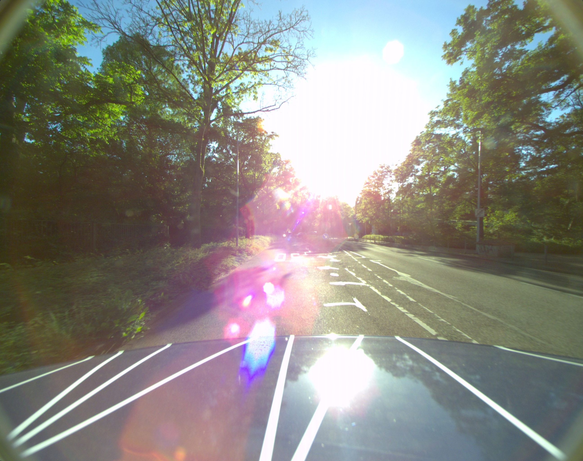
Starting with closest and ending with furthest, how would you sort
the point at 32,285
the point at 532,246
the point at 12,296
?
the point at 12,296, the point at 32,285, the point at 532,246

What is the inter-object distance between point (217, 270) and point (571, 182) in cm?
2321

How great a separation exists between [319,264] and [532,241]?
16.0m

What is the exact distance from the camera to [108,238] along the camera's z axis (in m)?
9.02

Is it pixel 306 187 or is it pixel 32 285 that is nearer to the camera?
pixel 32 285

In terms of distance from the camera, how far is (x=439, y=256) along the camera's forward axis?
15148 millimetres

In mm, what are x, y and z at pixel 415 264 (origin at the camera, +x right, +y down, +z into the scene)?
(6395, 1653, 10614)

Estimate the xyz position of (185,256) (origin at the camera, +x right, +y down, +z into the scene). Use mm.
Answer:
(-3743, 839, 7163)

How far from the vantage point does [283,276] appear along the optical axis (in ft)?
25.4

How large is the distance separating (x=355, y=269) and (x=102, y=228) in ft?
35.8

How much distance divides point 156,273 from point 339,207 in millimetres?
70830

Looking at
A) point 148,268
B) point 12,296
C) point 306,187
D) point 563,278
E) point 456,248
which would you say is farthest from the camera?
point 306,187

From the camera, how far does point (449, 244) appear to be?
19.8 meters

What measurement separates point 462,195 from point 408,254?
7072mm

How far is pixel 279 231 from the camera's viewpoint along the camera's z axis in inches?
3050

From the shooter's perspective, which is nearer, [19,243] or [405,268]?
[19,243]

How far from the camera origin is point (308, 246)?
74.1ft

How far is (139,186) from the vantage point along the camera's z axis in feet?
39.9

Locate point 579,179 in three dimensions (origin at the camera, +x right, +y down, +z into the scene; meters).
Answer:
(17.26, -3.20, 12.33)

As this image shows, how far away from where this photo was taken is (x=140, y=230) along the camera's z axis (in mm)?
10956

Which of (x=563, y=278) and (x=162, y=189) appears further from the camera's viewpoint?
(x=162, y=189)

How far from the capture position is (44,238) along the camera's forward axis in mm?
6743

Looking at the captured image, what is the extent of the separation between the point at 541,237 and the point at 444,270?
506 inches
